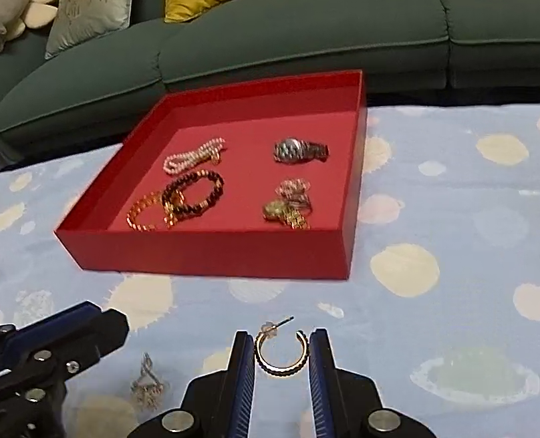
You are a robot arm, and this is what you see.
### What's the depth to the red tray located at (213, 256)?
0.284 metres

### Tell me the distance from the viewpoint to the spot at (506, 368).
0.191 metres

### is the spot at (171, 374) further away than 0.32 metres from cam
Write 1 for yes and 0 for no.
0

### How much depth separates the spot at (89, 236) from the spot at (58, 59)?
0.907 metres

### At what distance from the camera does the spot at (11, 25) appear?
1.197 metres

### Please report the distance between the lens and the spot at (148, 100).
1.027 metres

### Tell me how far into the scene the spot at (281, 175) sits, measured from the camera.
0.379 metres

